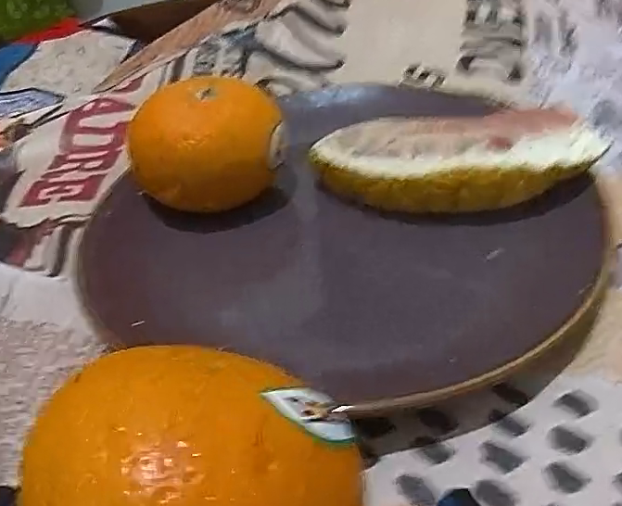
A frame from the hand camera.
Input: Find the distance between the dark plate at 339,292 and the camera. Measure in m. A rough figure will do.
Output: 0.19 metres
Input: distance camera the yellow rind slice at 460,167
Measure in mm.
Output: 194 millimetres
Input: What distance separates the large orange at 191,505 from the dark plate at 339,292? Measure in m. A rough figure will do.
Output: 0.12 metres
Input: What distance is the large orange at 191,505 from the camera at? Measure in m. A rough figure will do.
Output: 0.08 metres
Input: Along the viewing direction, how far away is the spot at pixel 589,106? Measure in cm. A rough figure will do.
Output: 28 centimetres
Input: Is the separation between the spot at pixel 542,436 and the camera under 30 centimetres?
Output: yep
